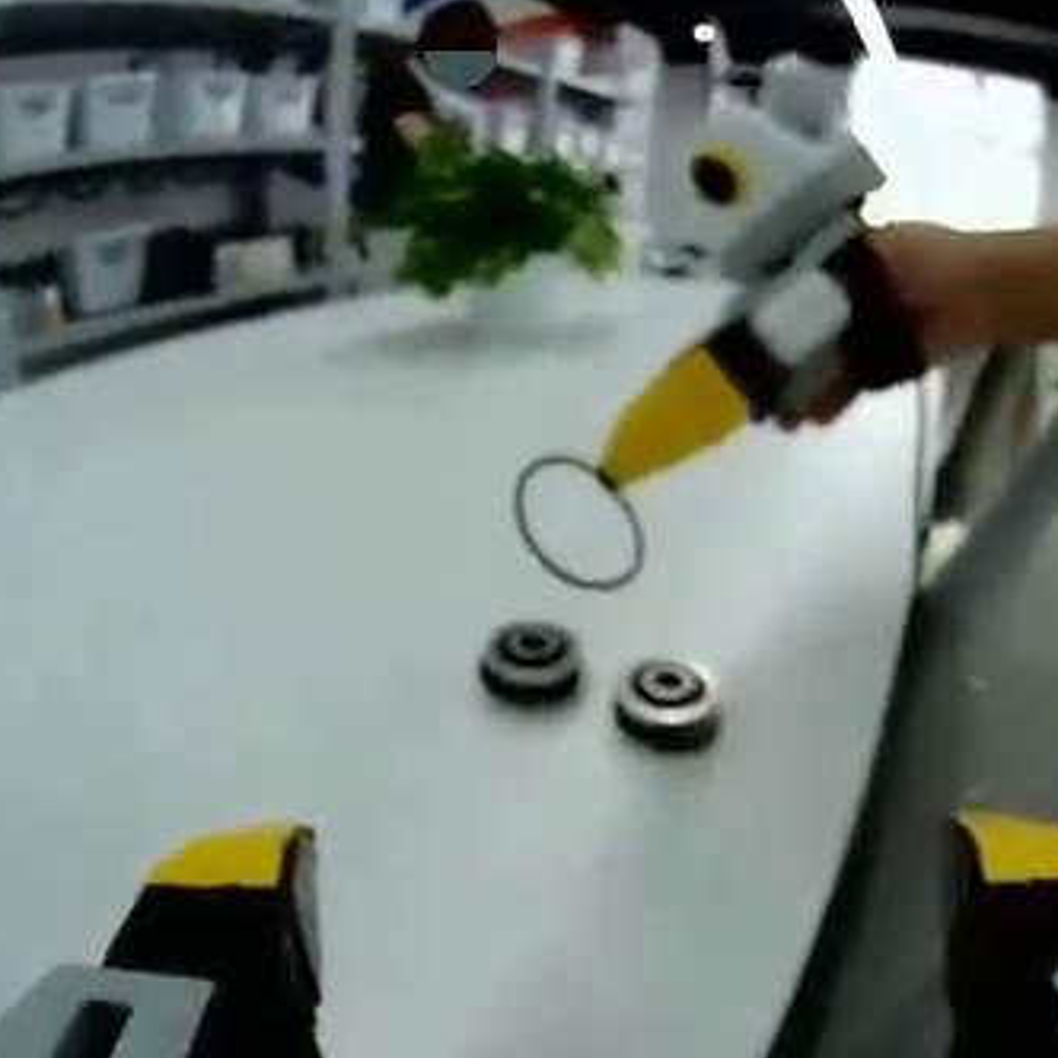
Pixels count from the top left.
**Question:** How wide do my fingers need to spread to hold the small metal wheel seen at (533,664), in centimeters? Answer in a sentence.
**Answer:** That'd be about 4 centimeters.

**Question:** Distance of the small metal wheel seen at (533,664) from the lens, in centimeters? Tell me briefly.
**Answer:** Looks like 27 centimeters.

